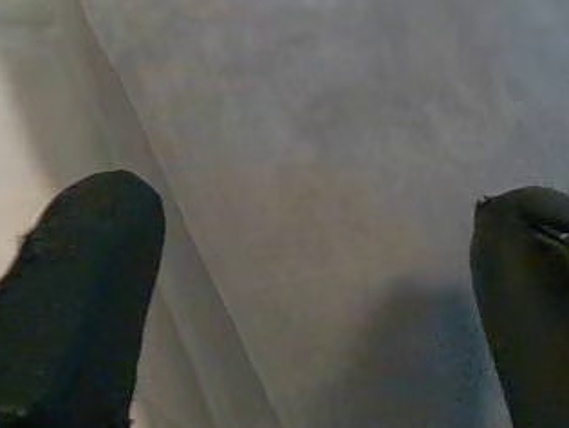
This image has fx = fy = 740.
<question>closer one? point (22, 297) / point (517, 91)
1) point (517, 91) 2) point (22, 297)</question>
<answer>2</answer>
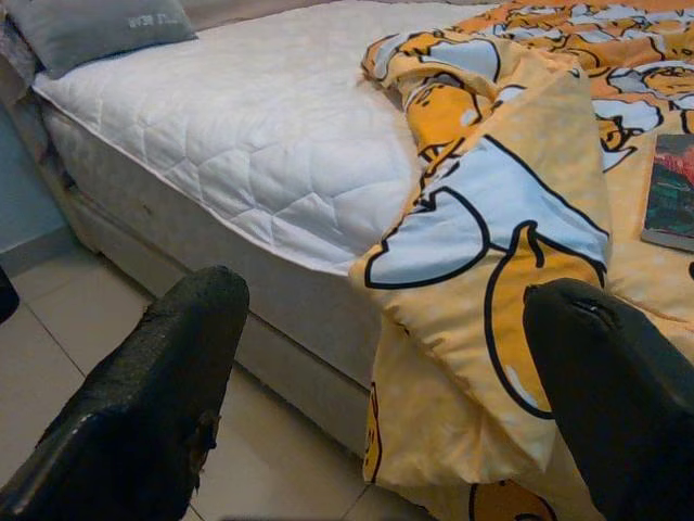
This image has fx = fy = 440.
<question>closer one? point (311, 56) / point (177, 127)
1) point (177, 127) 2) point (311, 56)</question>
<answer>1</answer>
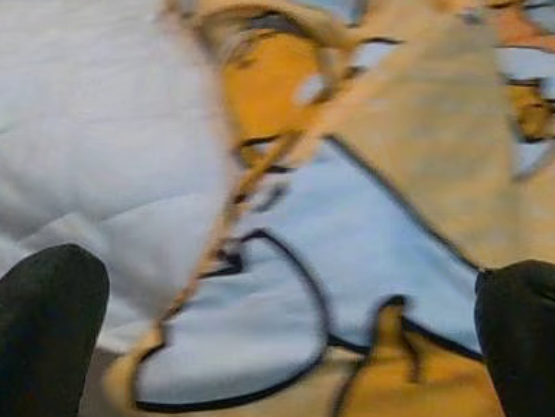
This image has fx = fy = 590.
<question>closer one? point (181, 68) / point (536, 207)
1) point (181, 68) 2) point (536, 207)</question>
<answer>2</answer>
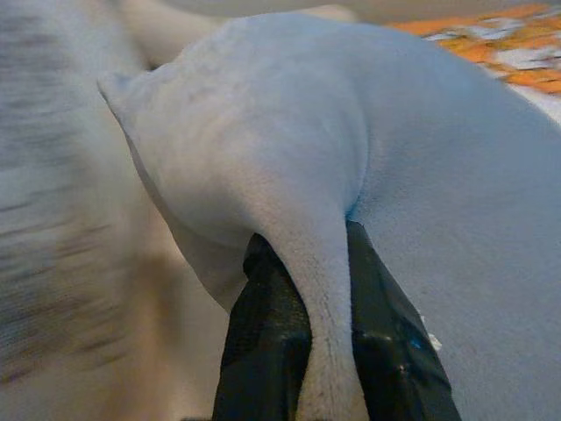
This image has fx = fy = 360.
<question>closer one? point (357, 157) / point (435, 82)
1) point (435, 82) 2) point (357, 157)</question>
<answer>2</answer>
